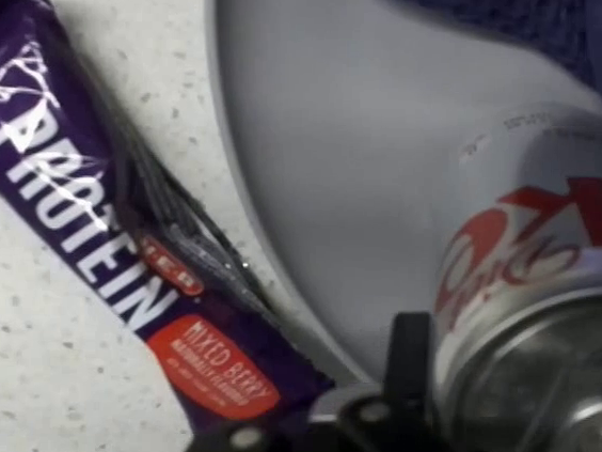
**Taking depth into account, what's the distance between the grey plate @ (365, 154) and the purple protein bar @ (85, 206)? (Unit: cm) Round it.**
7 cm.

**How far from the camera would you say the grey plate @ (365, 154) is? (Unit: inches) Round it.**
8 in.

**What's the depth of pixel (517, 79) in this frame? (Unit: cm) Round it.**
20 cm.

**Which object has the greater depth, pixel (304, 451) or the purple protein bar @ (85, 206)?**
The purple protein bar @ (85, 206).

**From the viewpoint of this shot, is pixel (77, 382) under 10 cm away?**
No.

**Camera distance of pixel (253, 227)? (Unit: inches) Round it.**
8 in.

